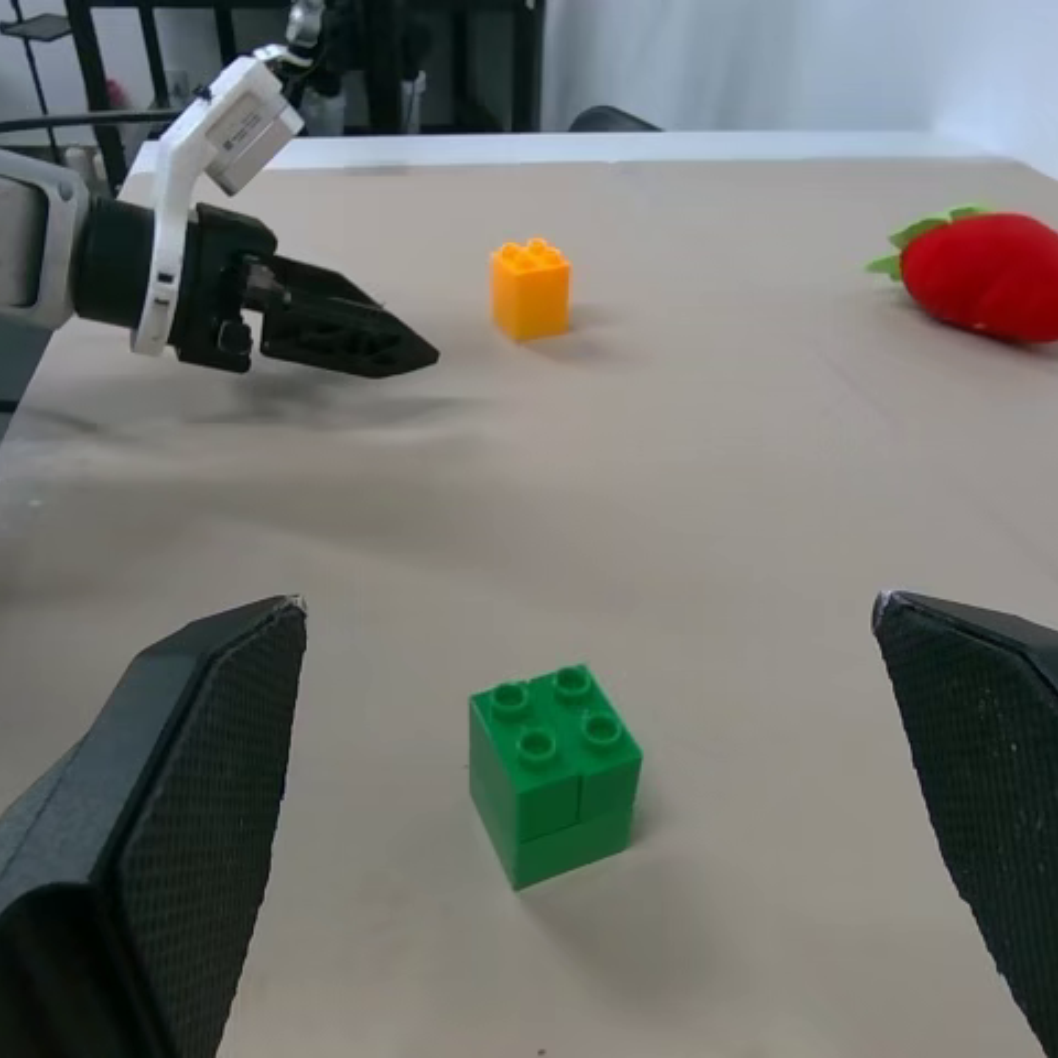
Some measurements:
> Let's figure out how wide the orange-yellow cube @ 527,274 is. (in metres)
0.039 metres
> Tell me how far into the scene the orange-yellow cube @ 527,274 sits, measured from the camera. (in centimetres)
43.6 centimetres
